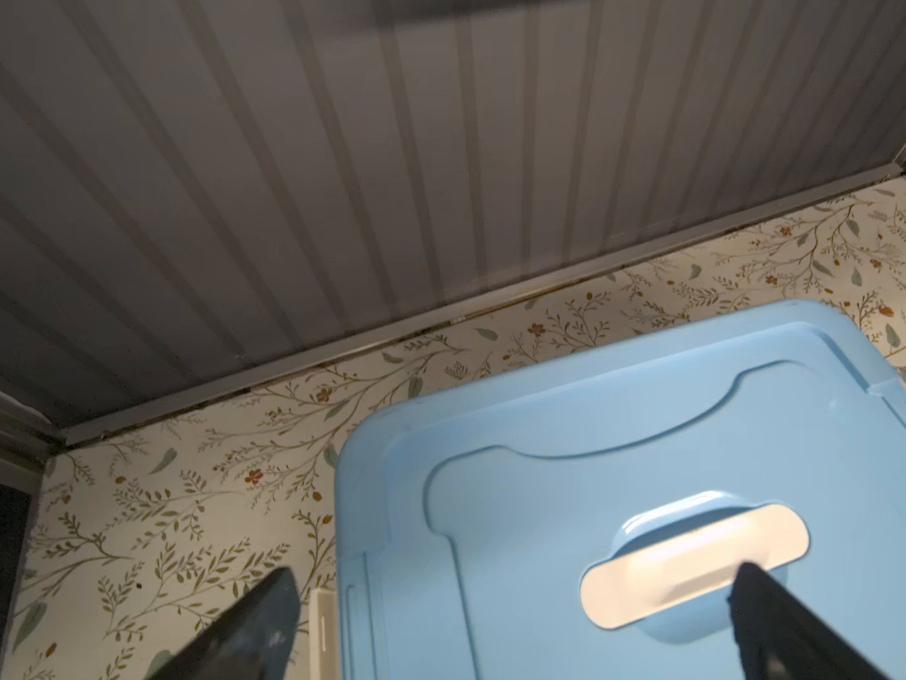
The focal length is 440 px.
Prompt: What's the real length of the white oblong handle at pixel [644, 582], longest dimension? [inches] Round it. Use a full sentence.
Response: The estimate for the length of the white oblong handle at pixel [644, 582] is 5 inches.

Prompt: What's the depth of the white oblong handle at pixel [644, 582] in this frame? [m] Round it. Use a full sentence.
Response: In camera coordinates, the white oblong handle at pixel [644, 582] has a depth of 0.20 meters.

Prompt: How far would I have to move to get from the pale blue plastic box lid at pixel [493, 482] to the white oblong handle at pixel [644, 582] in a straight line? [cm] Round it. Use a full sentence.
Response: As the crow flies, the pale blue plastic box lid at pixel [493, 482] to the white oblong handle at pixel [644, 582] is 8 centimeters.

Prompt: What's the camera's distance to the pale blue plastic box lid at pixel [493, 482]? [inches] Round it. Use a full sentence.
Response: The pale blue plastic box lid at pixel [493, 482] has a depth from the camera of 9 inches.

